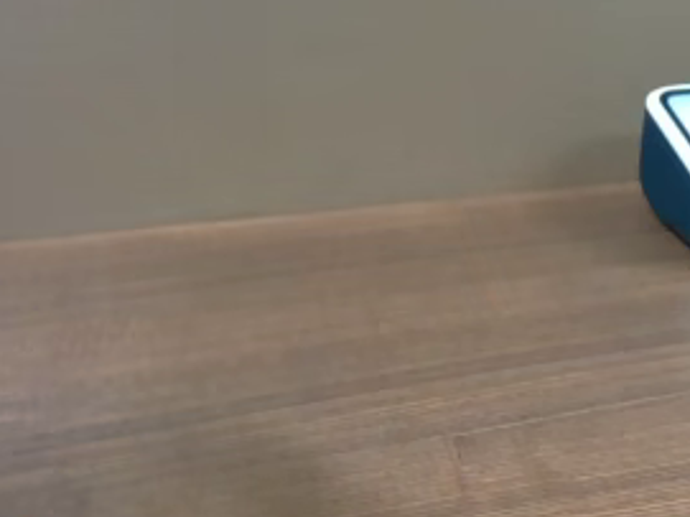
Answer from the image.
(1) Of the point at (39, 454) and the point at (553, 52), which one is farther from the camera?
Solution: the point at (553, 52)
(2) I need to know: is the point at (128, 179) nearer the camera than the point at (586, 413) is?
Solution: no
(3) Camera distance of the point at (429, 337)?
Solution: 18.4 inches
(4) What depth does the camera see the point at (688, 151) at?
Solution: 20.1 inches
(5) Can you estimate how far the point at (39, 454) is from the point at (474, 283)?
Solution: 10.3 inches
(6) What's the distance to the point at (474, 283) from the camera position?
Solution: 20.4 inches
